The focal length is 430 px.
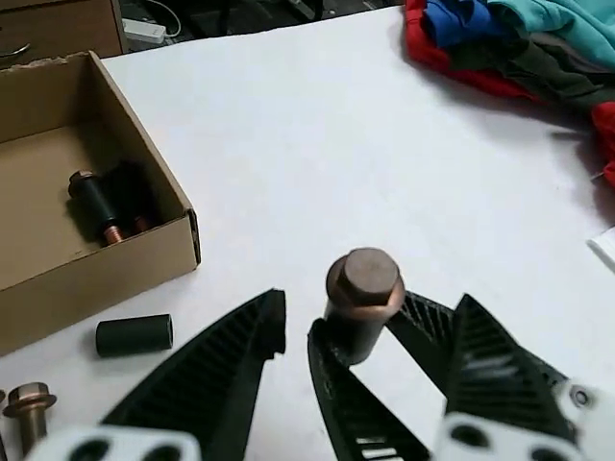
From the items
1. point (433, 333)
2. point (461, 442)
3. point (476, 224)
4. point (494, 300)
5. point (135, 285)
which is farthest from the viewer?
point (476, 224)

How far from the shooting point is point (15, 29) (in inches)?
37.40

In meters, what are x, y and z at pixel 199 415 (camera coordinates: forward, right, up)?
(0.083, -0.021, -0.035)

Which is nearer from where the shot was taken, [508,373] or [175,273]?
[508,373]

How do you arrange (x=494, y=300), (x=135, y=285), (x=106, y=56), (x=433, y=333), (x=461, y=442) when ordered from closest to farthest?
(x=461, y=442) < (x=433, y=333) < (x=135, y=285) < (x=494, y=300) < (x=106, y=56)

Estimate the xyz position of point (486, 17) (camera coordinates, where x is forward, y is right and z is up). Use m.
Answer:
(0.379, 0.156, 0.185)

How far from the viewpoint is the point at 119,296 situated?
0.238 metres

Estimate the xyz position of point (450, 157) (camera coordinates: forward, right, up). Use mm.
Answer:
(360, 118, 61)

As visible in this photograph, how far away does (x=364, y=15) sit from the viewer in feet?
1.564

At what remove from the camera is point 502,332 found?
104mm

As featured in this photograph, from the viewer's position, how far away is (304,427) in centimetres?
21.9

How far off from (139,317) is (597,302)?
28.7 centimetres

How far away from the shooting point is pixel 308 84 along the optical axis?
39.3cm

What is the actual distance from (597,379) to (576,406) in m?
0.173

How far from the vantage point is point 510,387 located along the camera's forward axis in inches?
3.51

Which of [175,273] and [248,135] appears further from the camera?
[248,135]

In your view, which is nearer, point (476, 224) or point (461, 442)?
point (461, 442)

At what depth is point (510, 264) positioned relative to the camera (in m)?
0.300

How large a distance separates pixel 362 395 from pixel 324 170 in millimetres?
238

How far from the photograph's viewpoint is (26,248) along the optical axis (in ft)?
0.835

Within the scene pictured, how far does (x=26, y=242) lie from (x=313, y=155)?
0.202 metres

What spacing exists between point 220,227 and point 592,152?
33.3 centimetres

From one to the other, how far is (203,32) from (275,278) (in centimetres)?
163.9
